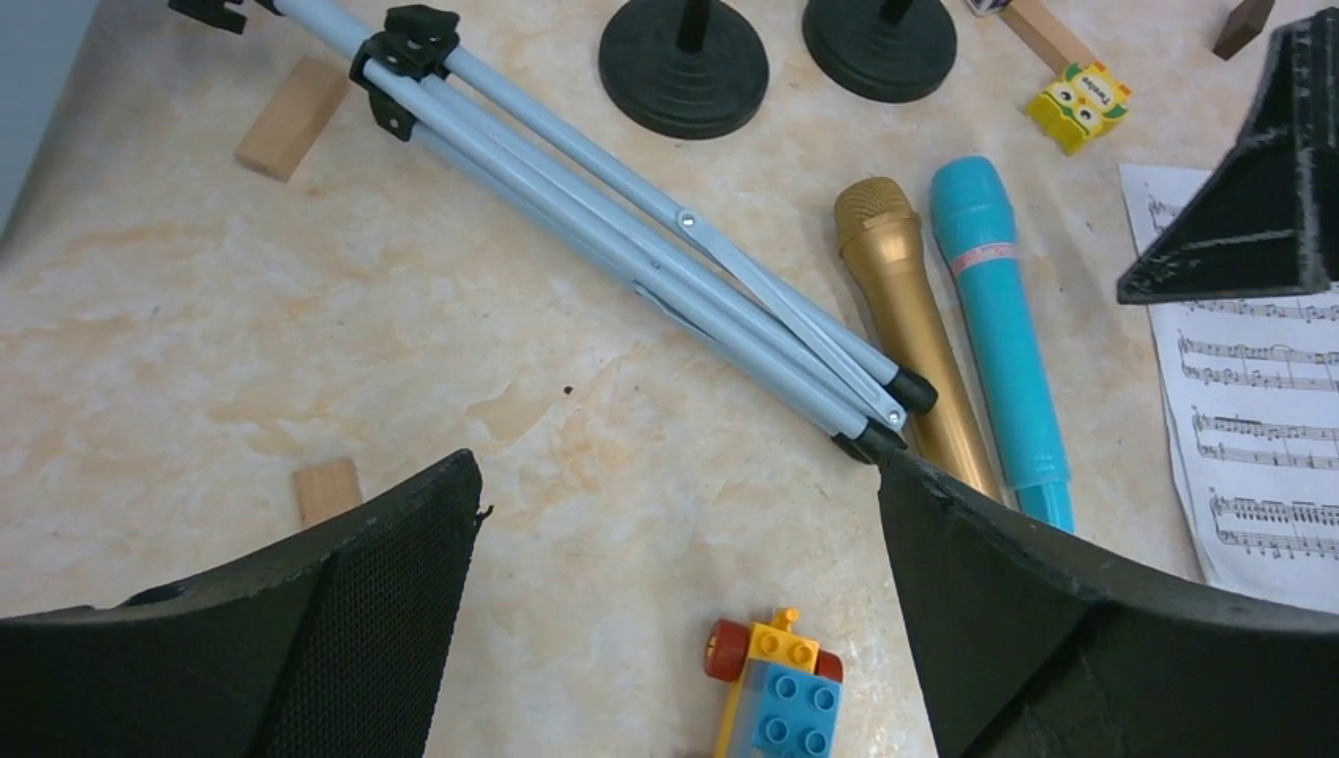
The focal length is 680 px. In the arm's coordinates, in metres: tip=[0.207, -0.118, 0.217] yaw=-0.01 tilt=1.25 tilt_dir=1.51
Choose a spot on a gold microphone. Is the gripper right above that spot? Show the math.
Gold microphone: at (877, 217)
Spot straight below the gripper: (614, 568)
Gap right in the image ≈ 0.136 m
Gap up in the image ≈ 0.189 m
Image right, in the arm's axes = (cos(yaw), sin(yaw)) = (cos(-0.01), sin(-0.01)) = (1.000, -0.010)
Image up, in the arm's axes = (-sin(yaw), cos(yaw)) = (0.010, 1.000)
Move = gap right × image right + gap up × image up = 0.136 × (1.000, -0.010) + 0.189 × (0.010, 1.000) = (0.138, 0.188) m
Goal = tip + move = (0.207, -0.118) + (0.138, 0.188) = (0.345, 0.070) m
Length of the move = √(0.138² + 0.188²) = 0.233 m
Lined up (within 0.02 m)? 0.233 ≥ 0.02, so no
